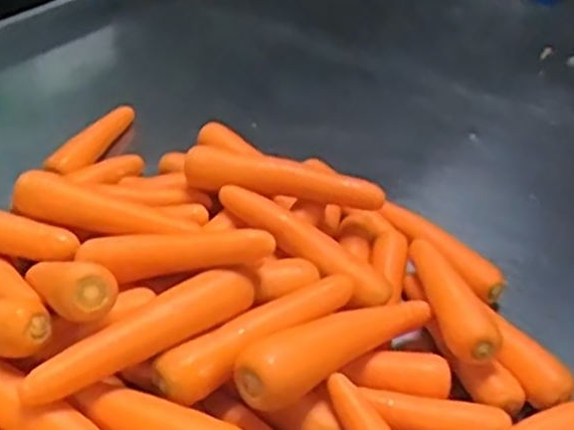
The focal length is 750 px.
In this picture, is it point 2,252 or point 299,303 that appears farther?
point 2,252

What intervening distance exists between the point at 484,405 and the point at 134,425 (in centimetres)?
30.1

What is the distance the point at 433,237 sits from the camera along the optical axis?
0.870m

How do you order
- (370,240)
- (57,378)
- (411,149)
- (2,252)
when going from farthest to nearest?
(411,149)
(370,240)
(2,252)
(57,378)

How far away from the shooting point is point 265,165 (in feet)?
2.861

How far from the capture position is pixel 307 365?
62.0cm

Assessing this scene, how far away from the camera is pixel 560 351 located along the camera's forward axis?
2.818 feet

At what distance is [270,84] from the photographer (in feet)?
5.046

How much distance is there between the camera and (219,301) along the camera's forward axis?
629 millimetres

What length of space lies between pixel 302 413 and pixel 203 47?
116.9 cm

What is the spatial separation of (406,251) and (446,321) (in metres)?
0.167

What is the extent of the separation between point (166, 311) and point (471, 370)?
0.925ft

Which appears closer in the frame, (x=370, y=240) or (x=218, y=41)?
(x=370, y=240)

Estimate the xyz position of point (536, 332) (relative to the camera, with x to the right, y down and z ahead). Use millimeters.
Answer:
(285, 134, 858)

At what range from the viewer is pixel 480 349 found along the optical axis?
0.672 m

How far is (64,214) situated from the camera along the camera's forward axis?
2.562 ft

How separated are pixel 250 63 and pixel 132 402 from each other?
1.088m

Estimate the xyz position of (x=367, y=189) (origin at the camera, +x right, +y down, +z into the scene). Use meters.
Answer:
(0.094, -0.030, 0.874)

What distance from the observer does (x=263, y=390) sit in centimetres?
59.1

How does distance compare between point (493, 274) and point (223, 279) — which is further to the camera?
point (493, 274)

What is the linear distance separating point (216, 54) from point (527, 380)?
112.1 cm

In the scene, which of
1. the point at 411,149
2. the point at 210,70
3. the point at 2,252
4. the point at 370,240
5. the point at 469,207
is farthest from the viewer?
the point at 210,70

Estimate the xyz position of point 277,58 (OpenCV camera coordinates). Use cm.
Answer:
(-1.8, -32.0, 154.0)
